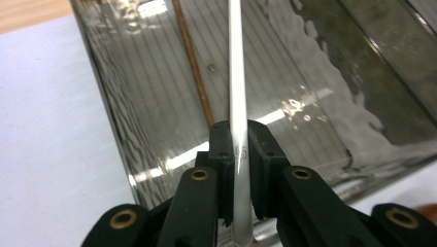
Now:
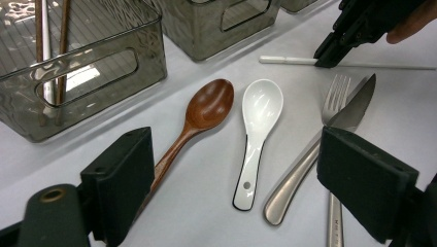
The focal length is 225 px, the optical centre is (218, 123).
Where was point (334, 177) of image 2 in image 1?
on the gripper
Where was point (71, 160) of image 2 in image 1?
out of view
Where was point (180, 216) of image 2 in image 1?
out of view
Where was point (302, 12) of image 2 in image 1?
out of view
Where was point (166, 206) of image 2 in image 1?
out of view
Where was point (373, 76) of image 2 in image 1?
out of view
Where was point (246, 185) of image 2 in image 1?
out of view
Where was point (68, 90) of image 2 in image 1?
hidden
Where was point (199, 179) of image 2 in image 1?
out of view
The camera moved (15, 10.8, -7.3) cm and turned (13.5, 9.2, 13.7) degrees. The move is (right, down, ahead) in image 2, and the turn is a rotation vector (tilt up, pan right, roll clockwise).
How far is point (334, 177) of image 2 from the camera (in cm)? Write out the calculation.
Match in image 1: it moves with the camera, so can't triangulate
Depth ≈ 8.7 cm
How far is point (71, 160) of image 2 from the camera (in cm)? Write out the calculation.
Match in image 1: out of view, so can't triangulate
Depth ≈ 20.1 cm
